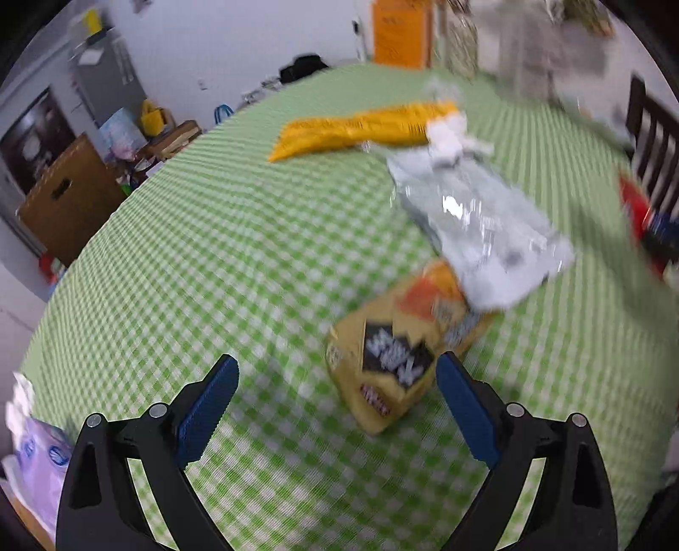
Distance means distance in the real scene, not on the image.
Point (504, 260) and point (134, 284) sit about 315 millimeters from each other.
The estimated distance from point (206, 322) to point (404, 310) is 131 millimeters.
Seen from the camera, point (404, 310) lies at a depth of 140 millimeters.
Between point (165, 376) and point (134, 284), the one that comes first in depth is point (165, 376).
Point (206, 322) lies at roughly 166 millimeters from the camera.
